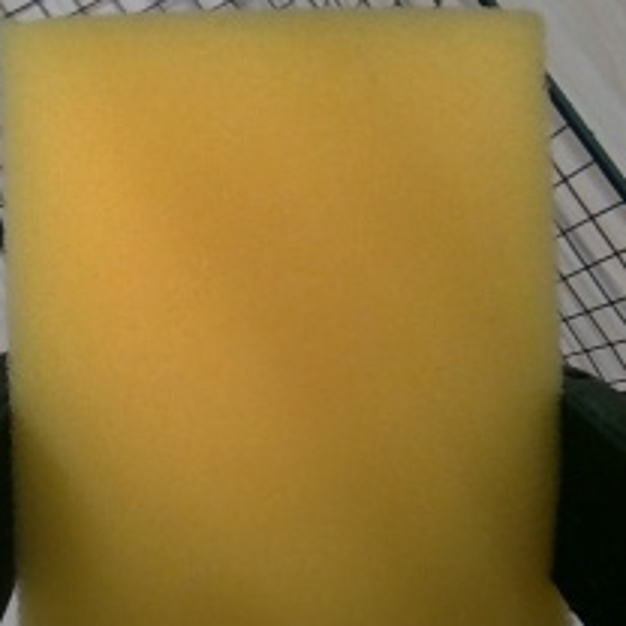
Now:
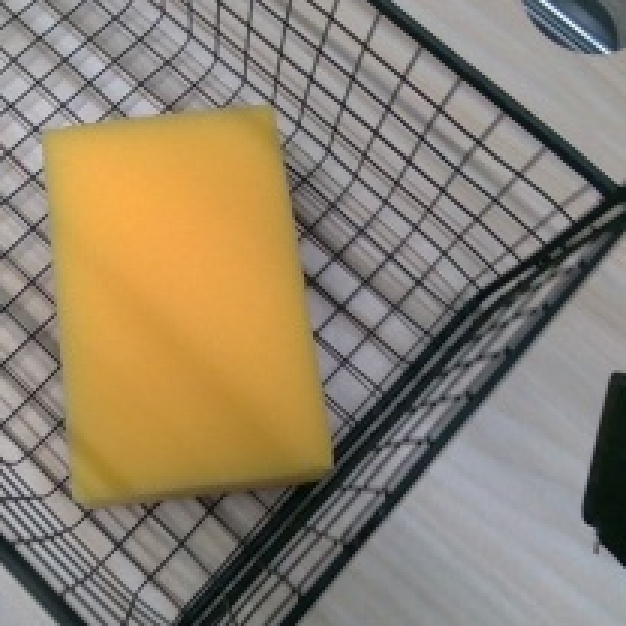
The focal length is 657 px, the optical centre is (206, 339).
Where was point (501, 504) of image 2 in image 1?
hidden
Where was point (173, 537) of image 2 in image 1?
hidden
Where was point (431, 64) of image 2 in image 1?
[588, 175]
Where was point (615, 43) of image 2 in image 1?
out of view
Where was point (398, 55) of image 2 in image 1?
[560, 159]
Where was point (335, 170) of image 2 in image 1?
hidden
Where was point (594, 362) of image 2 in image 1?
out of view
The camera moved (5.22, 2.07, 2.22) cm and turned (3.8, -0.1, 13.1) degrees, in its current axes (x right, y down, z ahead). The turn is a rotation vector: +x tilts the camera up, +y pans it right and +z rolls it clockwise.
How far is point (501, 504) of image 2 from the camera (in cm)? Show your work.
Same point in image 1: hidden, so can't triangulate
Depth by eye ~ 20.4 cm
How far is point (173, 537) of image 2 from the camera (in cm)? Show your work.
Same point in image 1: hidden, so can't triangulate
Depth by eye ~ 19.6 cm
